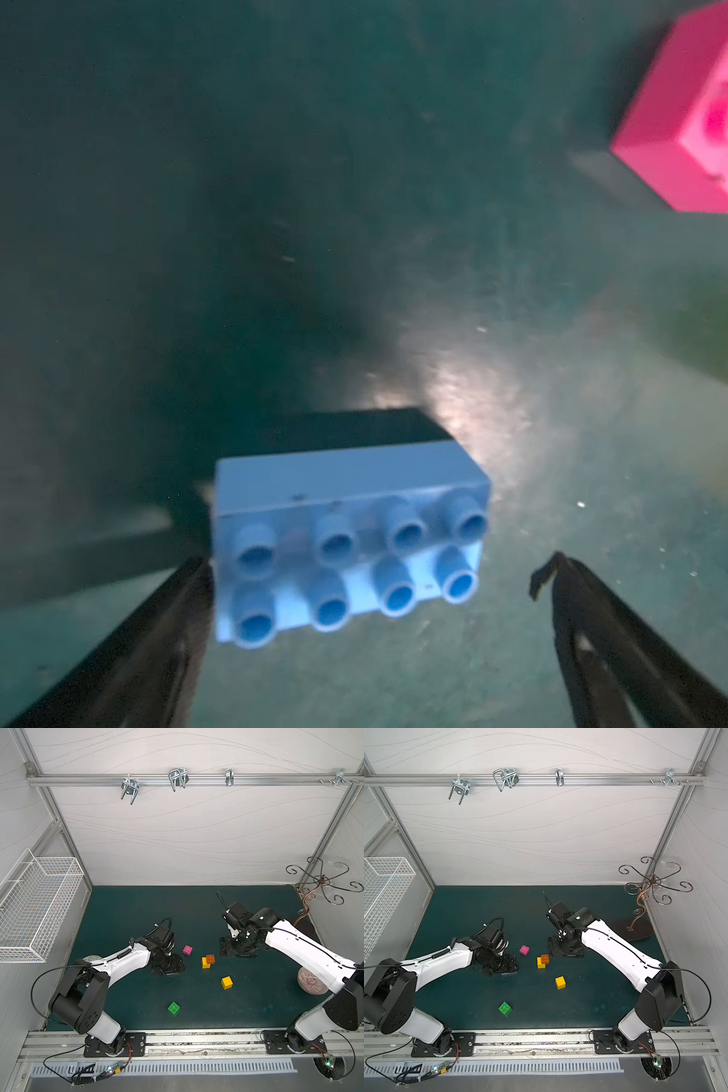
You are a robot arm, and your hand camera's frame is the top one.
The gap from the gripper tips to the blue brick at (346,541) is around 1.8 centimeters.
